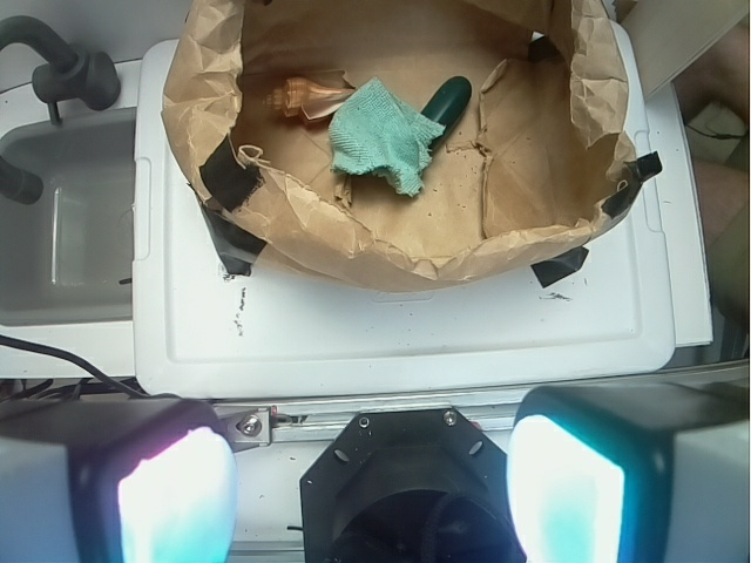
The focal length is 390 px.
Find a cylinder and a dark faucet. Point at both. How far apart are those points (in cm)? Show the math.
Cylinder: at (448, 100), depth ~ 27.7 cm
Dark faucet: at (72, 74), depth ~ 28.4 cm
Offset across the image ~ 29.6 cm
Depth offset = 28.4 - 27.7 = 0.7 cm
Total distance = sqrt(offset across the image**2 + depth offset**2) = sqrt(29.6**2 + 0.7**2) = 29.6 cm
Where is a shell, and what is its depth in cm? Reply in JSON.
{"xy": [302, 97], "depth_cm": 27.5}
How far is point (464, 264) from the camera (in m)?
0.164
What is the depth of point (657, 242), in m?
0.282
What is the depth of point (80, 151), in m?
0.333
